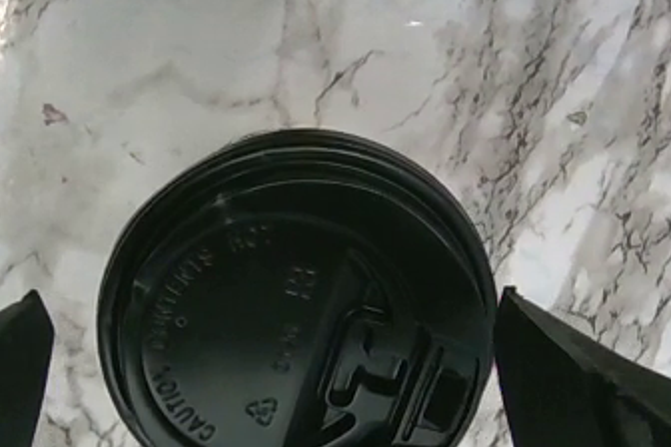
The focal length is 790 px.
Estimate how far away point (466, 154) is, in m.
0.28
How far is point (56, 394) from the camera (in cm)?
29.3
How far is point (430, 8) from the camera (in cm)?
26.7
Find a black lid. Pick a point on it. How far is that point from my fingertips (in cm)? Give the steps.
Where the fingertips would meet: at (268, 323), depth ~ 14.9 cm
Black lid: at (298, 296), depth ~ 16.3 cm
Ahead = object depth - fingertip depth = 16.3 - 14.9 = 1.4 cm
Right of the fingertips ~ 0.6 cm
Down from the fingertips ~ -0.4 cm
Total distance = sqrt(ahead**2 + right**2 + down**2) = sqrt(1.4**2 + 0.6**2 + (-0.4)**2) = 1.6 cm
